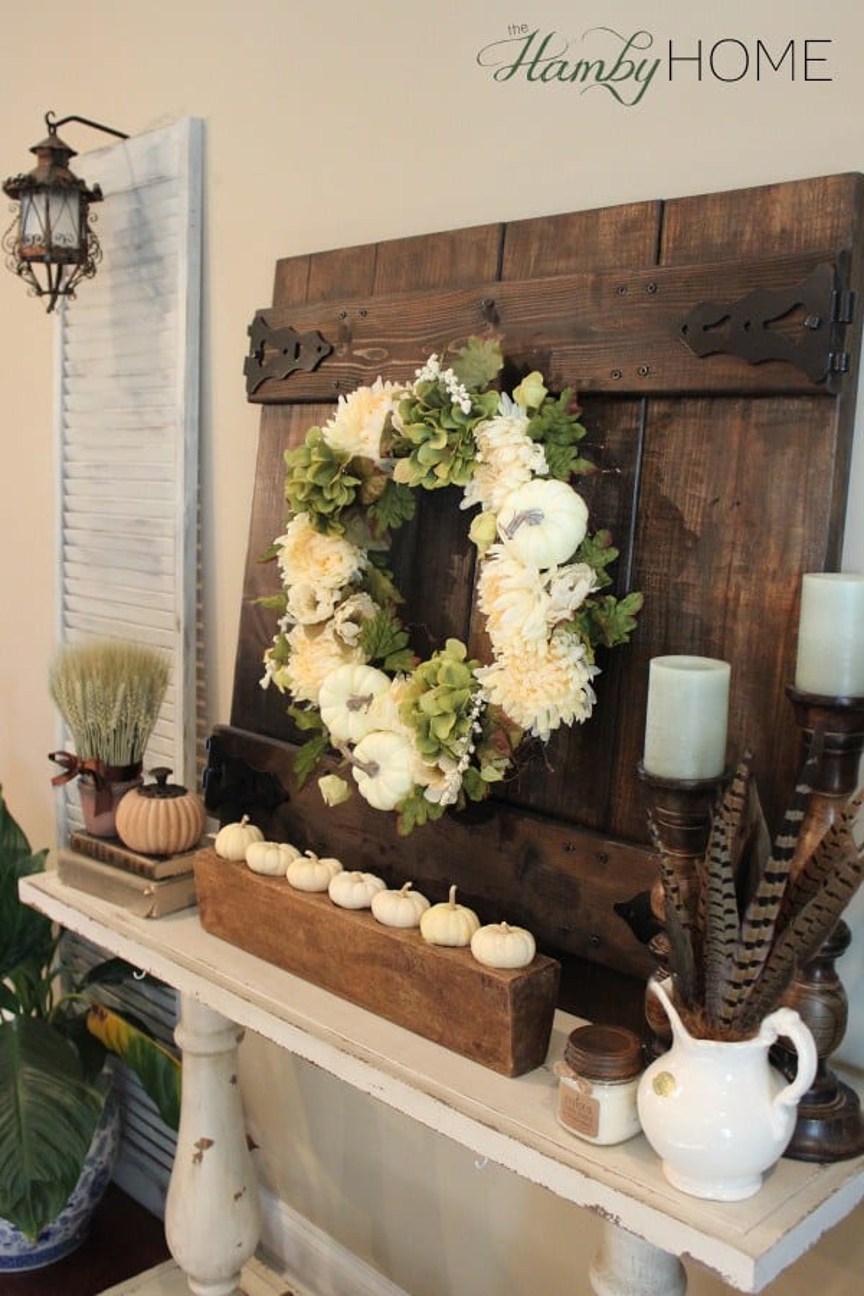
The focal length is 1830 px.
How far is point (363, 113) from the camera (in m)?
2.070
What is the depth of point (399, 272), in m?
1.962
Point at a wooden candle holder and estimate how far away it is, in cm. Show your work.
Pixel: (683, 854)
Edges: (657, 1053), (686, 779)
Span in pixels = sqrt((686 - 657)**2 + (1053 - 779)**2) = 276 px
True span ~ 23.6 cm
Distance from the camera = focal length * true span / span in pixels = 1830 * 23.6 / 276 = 156.5 cm
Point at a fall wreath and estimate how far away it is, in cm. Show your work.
Pixel: (516, 583)
Edges: (399, 830), (481, 342)
Span in pixels = sqrt((481 - 399)**2 + (830 - 342)**2) = 495 px
True span ~ 47.7 cm
Distance from the camera = focal length * true span / span in pixels = 1830 * 47.7 / 495 = 176.3 cm
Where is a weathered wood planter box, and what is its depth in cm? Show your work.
Pixel: (385, 968)
Edges: (198, 887), (549, 1037)
Span in pixels = sqrt((549 - 198)**2 + (1037 - 887)**2) = 382 px
True span ~ 36.6 cm
Distance from the camera = focal length * true span / span in pixels = 1830 * 36.6 / 382 = 175.3 cm
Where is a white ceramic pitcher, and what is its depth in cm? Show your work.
Pixel: (723, 1103)
Edges: (677, 1187), (778, 1008)
Span in pixels = sqrt((778 - 677)**2 + (1187 - 1008)**2) = 206 px
True span ~ 16.4 cm
Distance from the camera = focal length * true span / span in pixels = 1830 * 16.4 / 206 = 145.7 cm
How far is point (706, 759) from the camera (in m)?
1.544
